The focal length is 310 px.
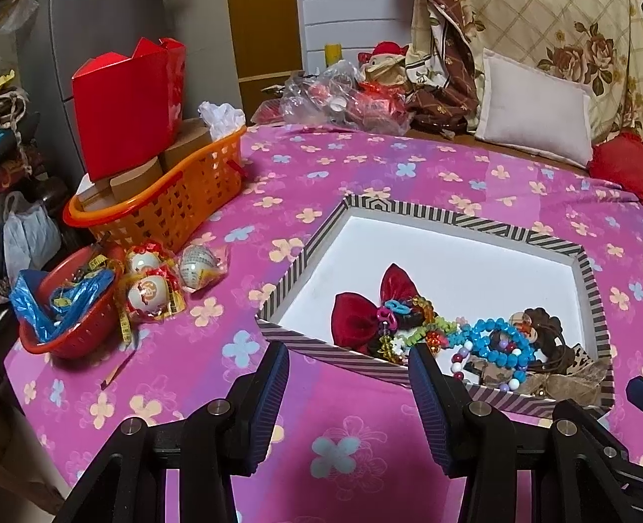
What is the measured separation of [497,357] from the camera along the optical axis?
0.691ft

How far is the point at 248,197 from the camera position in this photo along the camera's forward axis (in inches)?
20.34

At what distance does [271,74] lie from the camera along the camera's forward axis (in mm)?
1142

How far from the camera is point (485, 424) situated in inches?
2.44

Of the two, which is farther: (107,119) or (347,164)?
(347,164)

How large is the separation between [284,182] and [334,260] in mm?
240

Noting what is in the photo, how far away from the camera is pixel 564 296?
0.271 m

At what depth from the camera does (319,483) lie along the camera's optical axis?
18.0cm

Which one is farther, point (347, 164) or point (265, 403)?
point (347, 164)

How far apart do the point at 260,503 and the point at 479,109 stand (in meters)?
1.041

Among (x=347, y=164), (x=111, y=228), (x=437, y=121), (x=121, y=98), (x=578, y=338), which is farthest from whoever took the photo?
(x=437, y=121)

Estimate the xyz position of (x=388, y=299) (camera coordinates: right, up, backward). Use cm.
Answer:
(6.4, -3.6, -28.2)

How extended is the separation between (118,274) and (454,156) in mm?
640

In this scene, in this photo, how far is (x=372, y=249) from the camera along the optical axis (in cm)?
36.7

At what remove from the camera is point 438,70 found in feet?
2.570

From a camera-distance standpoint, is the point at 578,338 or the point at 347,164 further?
the point at 347,164

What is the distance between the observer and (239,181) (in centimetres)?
52.2

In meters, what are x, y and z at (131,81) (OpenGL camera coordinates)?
(-0.241, 0.225, -0.278)

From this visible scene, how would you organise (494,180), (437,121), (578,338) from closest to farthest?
(578,338)
(494,180)
(437,121)

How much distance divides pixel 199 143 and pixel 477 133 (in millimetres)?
768

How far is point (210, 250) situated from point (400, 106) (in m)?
0.732

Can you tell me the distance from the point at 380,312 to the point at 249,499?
19.0cm

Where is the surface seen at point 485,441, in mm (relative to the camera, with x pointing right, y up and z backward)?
(39, -43, -56)
